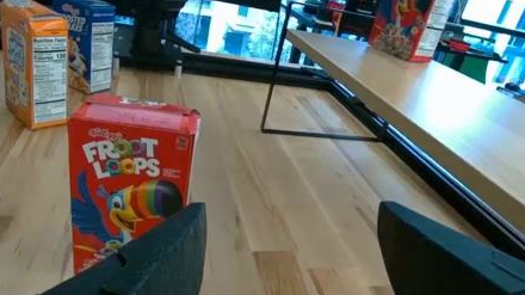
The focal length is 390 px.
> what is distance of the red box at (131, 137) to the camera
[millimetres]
227mm, roughly.
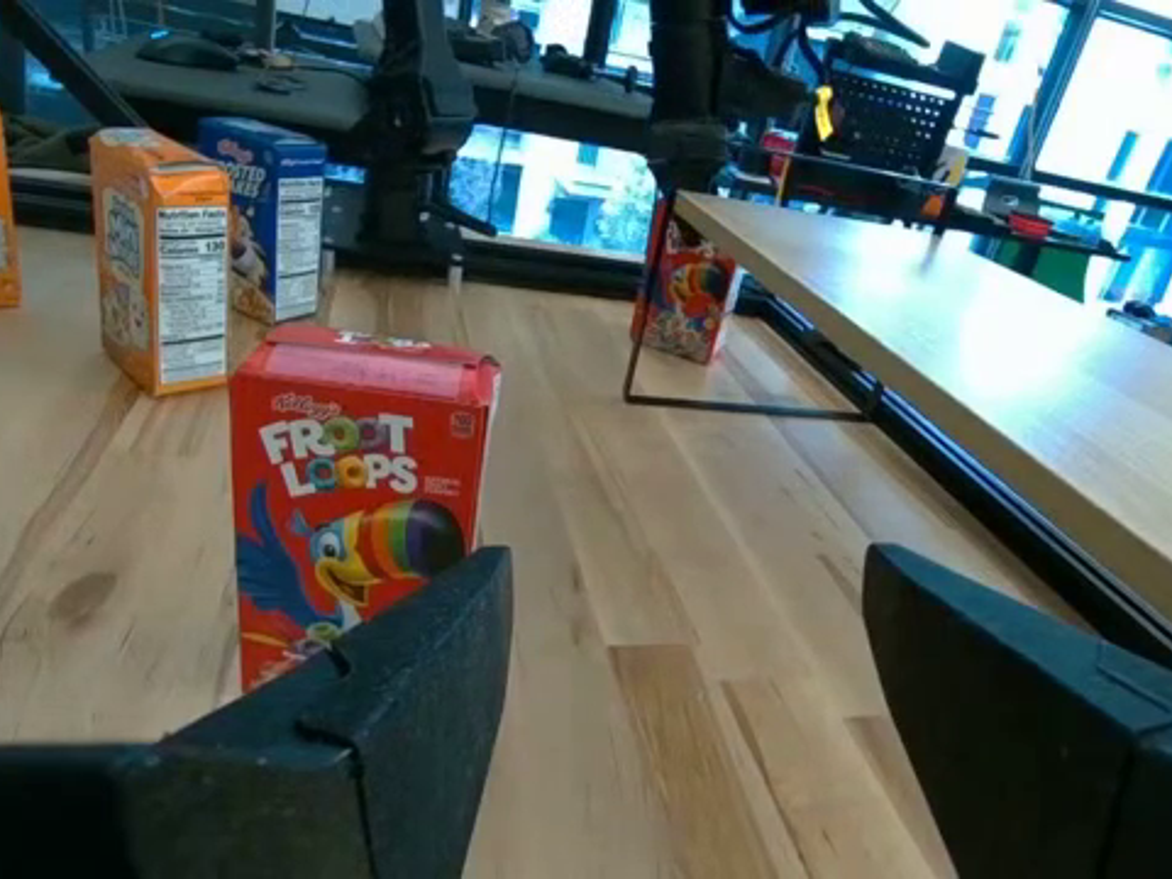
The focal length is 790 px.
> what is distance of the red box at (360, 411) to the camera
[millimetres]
227mm, roughly.
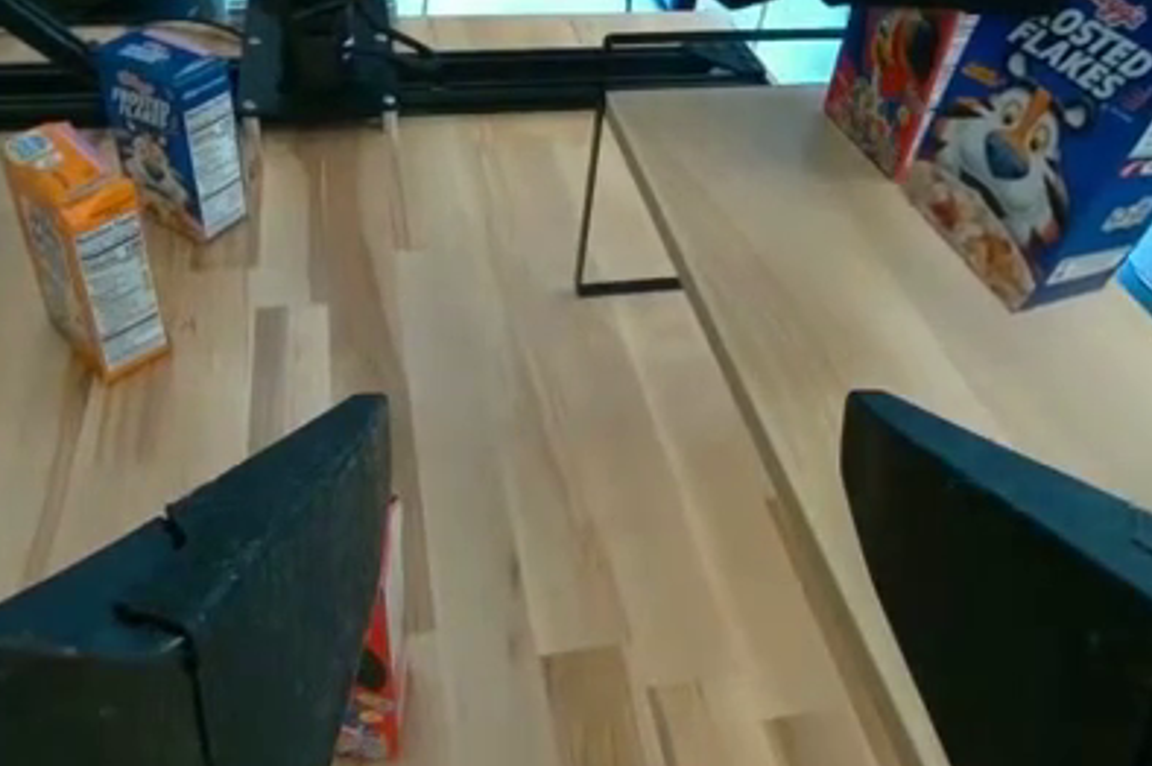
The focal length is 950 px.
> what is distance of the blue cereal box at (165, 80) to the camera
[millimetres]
563mm, roughly.
